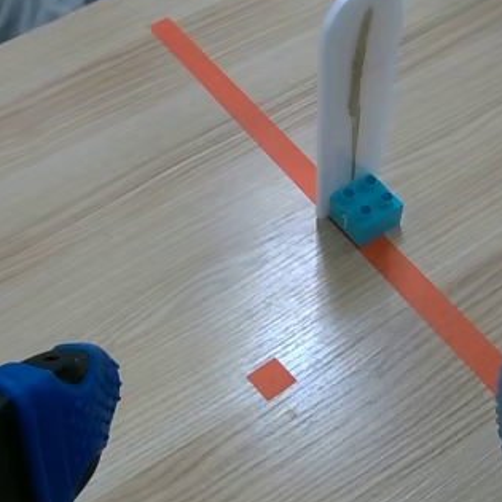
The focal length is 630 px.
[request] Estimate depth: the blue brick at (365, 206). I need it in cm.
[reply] roughly 37.1 centimeters
